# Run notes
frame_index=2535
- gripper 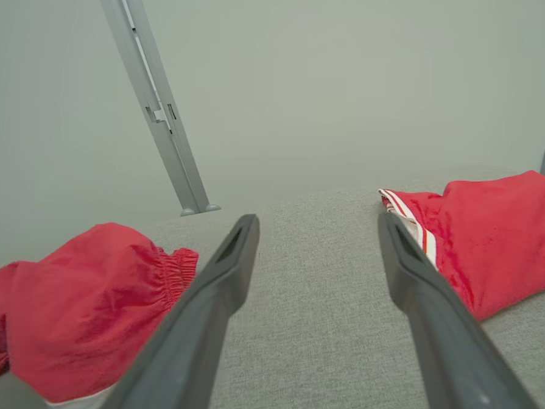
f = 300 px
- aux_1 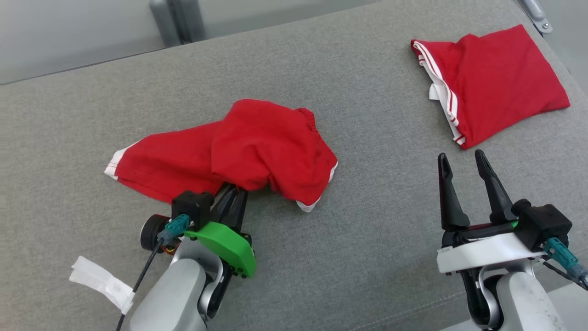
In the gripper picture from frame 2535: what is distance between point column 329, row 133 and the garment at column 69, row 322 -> 630mm
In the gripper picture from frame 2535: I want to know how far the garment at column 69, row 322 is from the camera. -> 199mm
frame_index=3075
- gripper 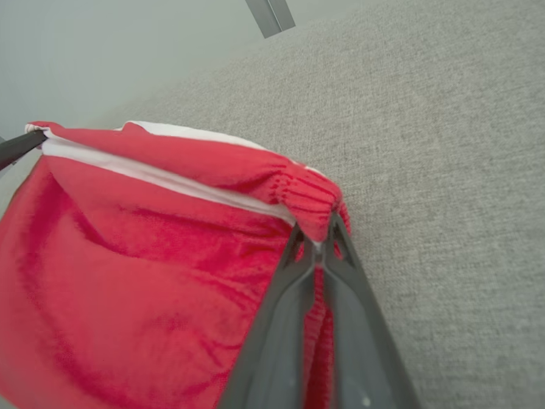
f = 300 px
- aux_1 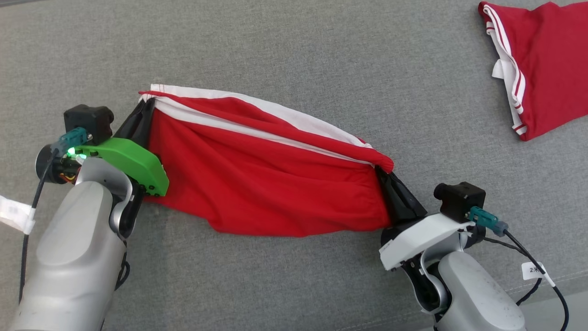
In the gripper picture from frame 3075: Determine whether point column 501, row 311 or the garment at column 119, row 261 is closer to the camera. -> point column 501, row 311
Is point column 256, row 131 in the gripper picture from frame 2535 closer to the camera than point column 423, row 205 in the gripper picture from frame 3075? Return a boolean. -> false
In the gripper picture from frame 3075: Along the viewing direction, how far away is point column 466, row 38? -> 150mm
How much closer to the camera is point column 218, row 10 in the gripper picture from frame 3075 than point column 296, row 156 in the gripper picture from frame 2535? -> 145mm
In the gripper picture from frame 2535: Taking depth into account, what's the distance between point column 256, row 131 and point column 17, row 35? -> 524mm
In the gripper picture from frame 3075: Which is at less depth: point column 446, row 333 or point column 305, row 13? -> point column 446, row 333
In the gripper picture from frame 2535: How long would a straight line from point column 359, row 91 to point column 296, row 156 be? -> 214mm
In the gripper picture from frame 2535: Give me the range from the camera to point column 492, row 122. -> 688mm
